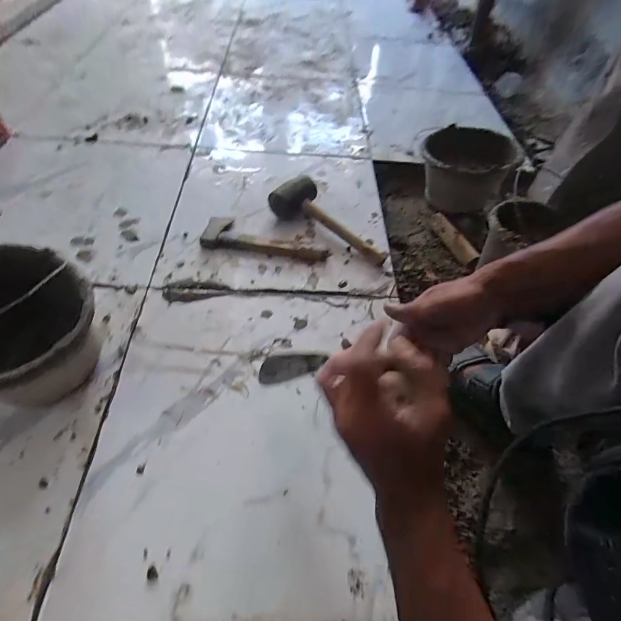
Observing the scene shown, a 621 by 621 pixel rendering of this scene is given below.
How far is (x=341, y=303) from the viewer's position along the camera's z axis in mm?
690

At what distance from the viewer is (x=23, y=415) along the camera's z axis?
505mm

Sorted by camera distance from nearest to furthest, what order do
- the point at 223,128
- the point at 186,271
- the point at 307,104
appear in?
the point at 186,271 < the point at 223,128 < the point at 307,104

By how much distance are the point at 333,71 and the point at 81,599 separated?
1.623 metres

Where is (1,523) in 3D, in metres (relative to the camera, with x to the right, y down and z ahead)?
(-0.397, 0.274, 0.441)

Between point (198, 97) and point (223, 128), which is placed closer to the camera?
point (223, 128)

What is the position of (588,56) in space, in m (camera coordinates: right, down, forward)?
(1.114, -1.018, 1.372)

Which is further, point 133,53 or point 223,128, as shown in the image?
point 133,53

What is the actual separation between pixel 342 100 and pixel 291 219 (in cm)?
69.7

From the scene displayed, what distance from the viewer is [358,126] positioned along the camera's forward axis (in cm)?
112.6

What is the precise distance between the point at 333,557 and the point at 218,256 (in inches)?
22.42

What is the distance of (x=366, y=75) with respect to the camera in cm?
126.9

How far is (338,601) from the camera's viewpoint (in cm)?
41.6

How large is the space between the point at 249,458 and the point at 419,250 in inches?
24.03

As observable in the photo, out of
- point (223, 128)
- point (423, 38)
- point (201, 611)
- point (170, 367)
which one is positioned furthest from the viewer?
point (423, 38)

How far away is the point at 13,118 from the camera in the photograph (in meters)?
1.094

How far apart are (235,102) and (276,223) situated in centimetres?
56.7

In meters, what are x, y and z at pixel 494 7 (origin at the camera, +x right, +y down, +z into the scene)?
(0.885, -1.461, 1.651)

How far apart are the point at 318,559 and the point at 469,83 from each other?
1.724 metres

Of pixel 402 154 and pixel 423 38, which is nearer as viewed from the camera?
pixel 402 154

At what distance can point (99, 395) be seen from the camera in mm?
545

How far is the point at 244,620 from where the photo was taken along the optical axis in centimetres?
40.2

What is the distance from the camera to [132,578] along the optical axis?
1.352 feet
